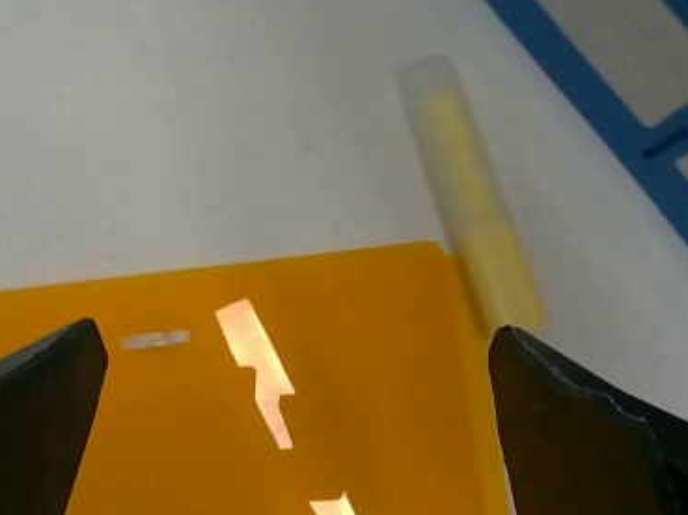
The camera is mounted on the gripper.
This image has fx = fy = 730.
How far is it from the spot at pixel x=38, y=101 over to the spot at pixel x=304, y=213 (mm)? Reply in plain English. The distance from the spot at pixel x=38, y=101 to the spot at pixel x=304, y=213 is 117 millimetres.
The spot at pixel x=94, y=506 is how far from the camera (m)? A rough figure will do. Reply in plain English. Measured from the camera, the spot at pixel x=94, y=506 is 0.26 metres away.
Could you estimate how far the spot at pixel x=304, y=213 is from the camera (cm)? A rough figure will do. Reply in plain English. In camera coordinates, the spot at pixel x=304, y=213 has a depth of 29 centimetres.
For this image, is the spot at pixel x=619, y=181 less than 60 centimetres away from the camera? Yes
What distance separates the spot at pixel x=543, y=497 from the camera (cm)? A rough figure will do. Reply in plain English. From the lens, the spot at pixel x=543, y=497 is about 12 centimetres away.
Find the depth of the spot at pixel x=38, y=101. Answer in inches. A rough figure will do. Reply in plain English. Relative to the camera, the spot at pixel x=38, y=101 sits at a depth of 11 inches.
